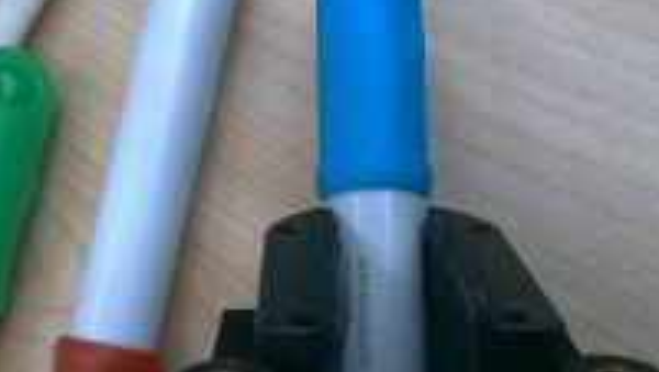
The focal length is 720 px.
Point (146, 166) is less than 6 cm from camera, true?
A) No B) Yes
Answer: A
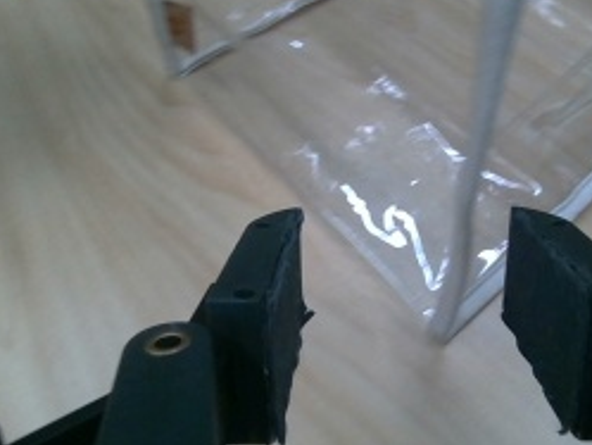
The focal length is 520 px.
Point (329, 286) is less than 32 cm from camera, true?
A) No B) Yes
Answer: B
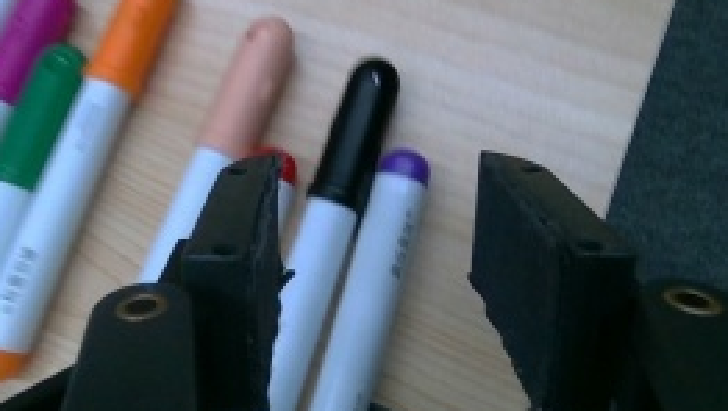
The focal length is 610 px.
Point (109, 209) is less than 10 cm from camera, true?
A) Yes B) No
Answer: B
